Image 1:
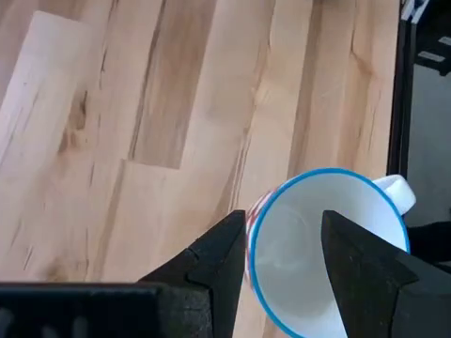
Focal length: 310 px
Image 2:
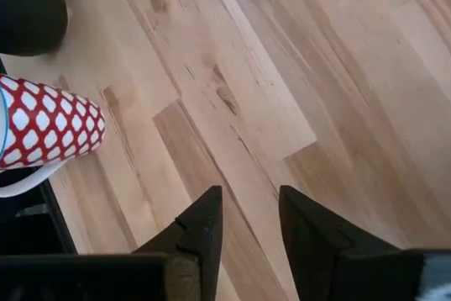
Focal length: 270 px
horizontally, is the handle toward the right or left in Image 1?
Right
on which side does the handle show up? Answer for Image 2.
Left
